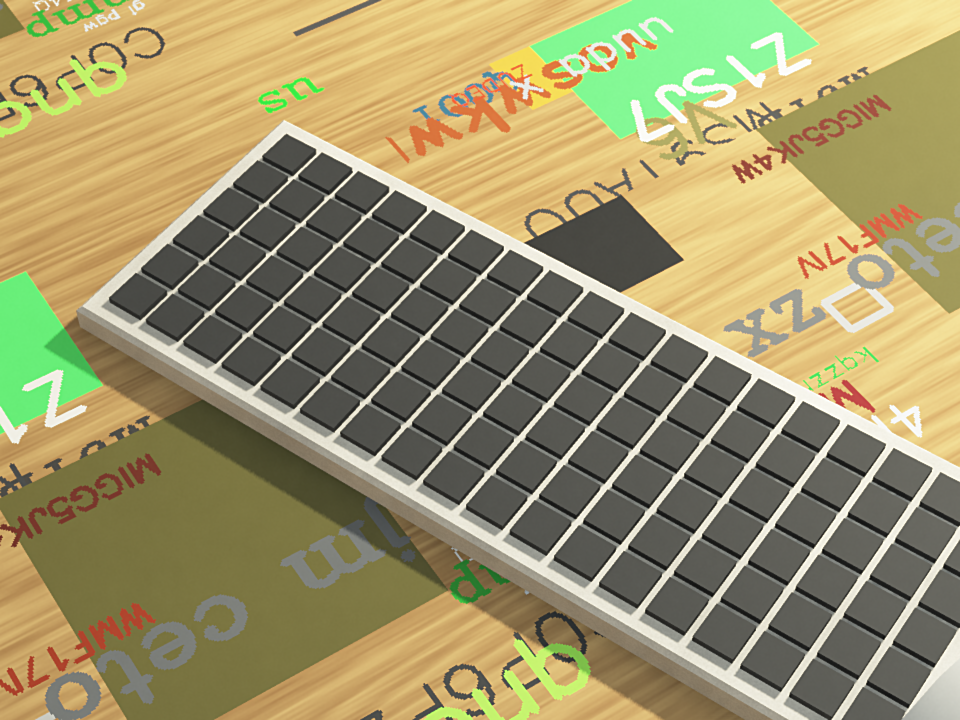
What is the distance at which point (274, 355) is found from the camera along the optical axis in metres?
0.753

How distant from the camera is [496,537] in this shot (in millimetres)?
704

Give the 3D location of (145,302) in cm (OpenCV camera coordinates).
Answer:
(-13.0, -2.2, 77.0)

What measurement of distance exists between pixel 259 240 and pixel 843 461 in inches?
9.71

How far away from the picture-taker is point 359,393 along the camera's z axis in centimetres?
74.3

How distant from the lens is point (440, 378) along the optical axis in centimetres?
74.6

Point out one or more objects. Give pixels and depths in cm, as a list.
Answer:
- keyboard (556, 433): 73.0 cm

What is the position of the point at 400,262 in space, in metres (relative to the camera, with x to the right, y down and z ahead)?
(-0.032, -0.039, 0.783)

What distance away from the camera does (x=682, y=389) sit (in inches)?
29.38

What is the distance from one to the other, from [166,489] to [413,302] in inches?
4.73

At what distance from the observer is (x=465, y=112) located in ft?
2.823

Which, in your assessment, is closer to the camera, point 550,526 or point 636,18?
point 550,526

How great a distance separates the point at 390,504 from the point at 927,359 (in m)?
0.221

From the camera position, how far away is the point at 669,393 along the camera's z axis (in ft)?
2.432

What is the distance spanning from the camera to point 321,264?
0.782m

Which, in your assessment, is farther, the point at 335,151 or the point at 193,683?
the point at 335,151

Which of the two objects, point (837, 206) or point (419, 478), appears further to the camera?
point (837, 206)

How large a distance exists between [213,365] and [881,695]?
27.6cm
